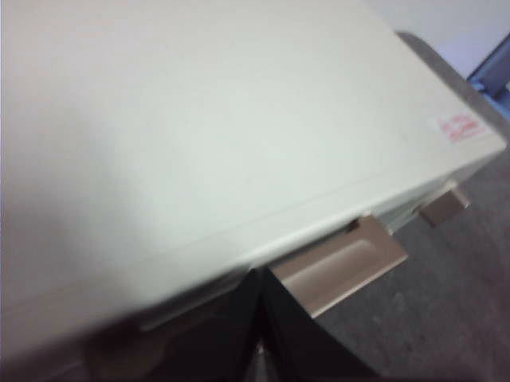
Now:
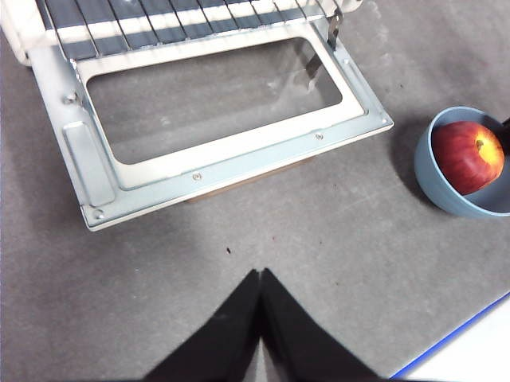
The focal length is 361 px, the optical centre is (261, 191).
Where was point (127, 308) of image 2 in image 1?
out of view
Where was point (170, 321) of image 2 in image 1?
out of view
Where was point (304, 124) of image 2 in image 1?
out of view
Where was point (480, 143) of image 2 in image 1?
out of view
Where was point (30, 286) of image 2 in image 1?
out of view
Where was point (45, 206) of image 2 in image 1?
out of view
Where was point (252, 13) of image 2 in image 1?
hidden
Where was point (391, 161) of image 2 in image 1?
out of view
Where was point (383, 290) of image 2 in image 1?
out of view
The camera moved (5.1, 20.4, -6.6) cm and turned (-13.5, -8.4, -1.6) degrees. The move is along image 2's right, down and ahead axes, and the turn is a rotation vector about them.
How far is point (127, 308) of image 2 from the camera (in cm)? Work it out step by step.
Match in image 1: out of view, so can't triangulate
Estimated depth ≈ 28.0 cm
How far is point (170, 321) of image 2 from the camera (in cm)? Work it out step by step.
Match in image 1: out of view, so can't triangulate
Estimated depth ≈ 28.4 cm
